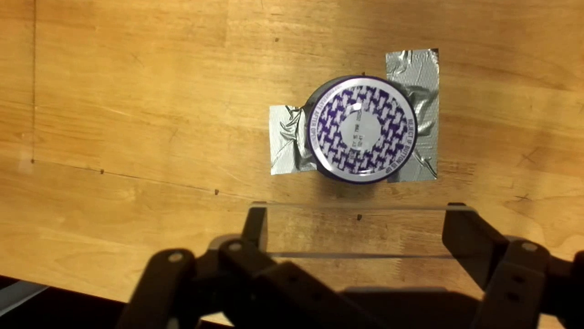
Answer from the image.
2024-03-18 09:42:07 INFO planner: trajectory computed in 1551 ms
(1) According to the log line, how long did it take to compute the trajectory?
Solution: Computing the trajectory took 1551 ms.
(2) Check if the point at pixel column 358, row 256 is closer to camera than the spot at column 412, row 294. (yes/no)
Solution: no
(3) Estimate, in the real 3D scene, the distance from the point at pixel column 358, row 256 to the spot at column 412, row 294. Use a full sentence.
Solution: As the crow flies, the point at pixel column 358, row 256 to the spot at column 412, row 294 is 0.260 metres.
(4) From the table at pixel column 516, row 110, how far is the spot at column 448, row 176? Use a full sentence.
Solution: The Euclidean distance from the table at pixel column 516, row 110 to the spot at column 448, row 176 measures 0.084 metres.
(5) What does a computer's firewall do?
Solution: Filters network traffic to block unwanted connections
(6) How much deeper does the table at pixel column 516, row 110 sit in the image than the point at pixel column 363, row 130? Use a full sentence.
Solution: The camera's distance to the table at pixel column 516, row 110 is greater than its distance to the point at pixel column 363, row 130 by 0.107 metres.
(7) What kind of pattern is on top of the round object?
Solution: A purple and white woven-looking pattern
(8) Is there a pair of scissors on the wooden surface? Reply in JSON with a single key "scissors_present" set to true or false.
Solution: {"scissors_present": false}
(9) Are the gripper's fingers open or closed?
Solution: The gripper's fingers are open, with a wide gap between them.
